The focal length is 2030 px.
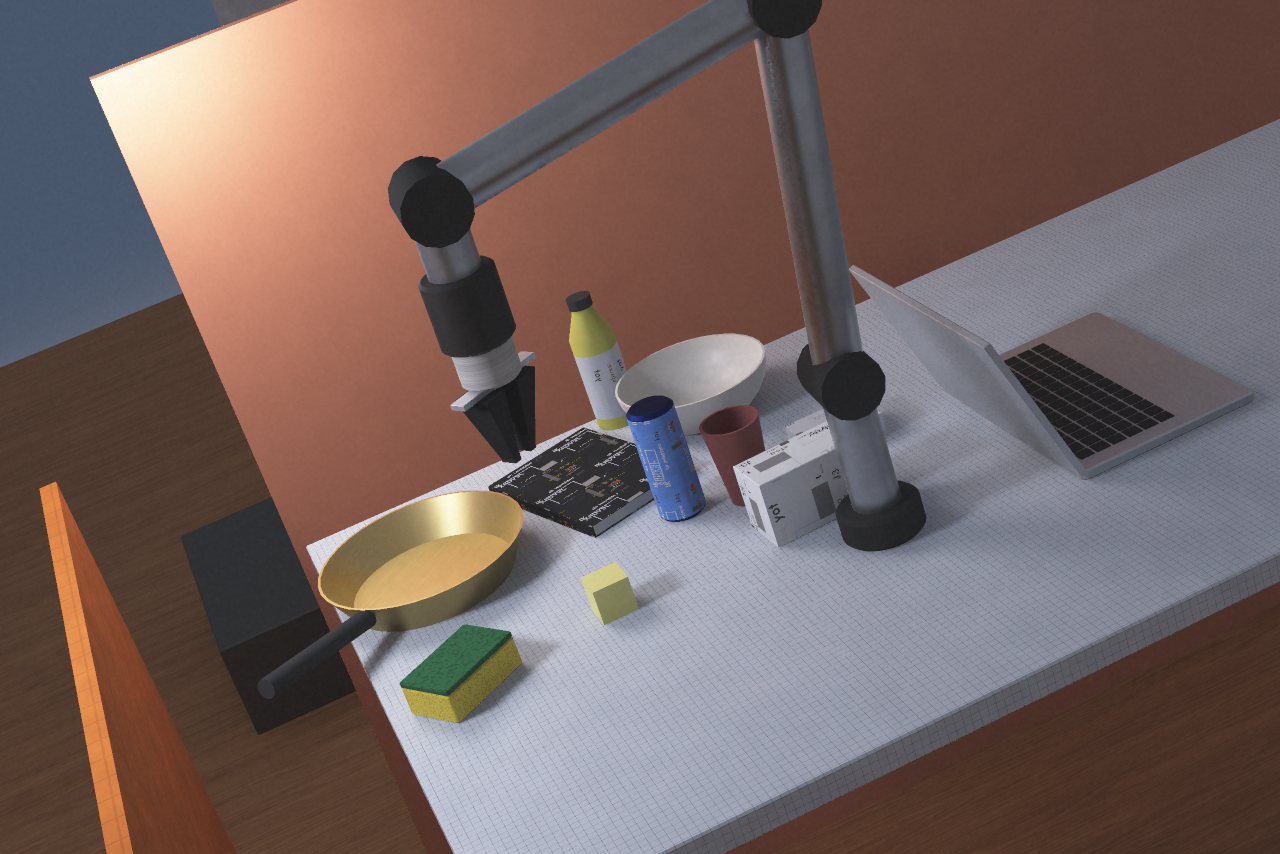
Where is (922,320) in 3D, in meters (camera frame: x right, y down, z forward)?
(0.290, -0.109, 2.088)

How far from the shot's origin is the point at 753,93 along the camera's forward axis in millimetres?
2743

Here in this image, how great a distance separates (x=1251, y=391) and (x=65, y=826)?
2.617 m

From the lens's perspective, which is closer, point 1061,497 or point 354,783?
point 1061,497

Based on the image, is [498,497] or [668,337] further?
[668,337]

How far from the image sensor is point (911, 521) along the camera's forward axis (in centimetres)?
202.6

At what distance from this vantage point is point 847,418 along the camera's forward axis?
1970mm

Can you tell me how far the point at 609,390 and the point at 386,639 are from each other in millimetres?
450

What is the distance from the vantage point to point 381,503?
2.757 m

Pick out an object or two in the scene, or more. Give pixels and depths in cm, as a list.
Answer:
- bowl (698, 376): 248.5 cm
- box (793, 486): 208.4 cm

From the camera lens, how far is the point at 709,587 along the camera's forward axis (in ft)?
6.795

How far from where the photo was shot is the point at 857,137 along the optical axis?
110.84 inches

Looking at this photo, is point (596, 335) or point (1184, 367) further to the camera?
point (596, 335)

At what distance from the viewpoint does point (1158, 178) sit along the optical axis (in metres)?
2.653

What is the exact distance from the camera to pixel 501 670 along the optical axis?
79.71 inches

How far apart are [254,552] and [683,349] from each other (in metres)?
1.955

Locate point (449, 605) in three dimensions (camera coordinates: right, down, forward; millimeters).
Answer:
(-203, 190, 2161)

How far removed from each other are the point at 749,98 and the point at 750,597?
94.3 cm
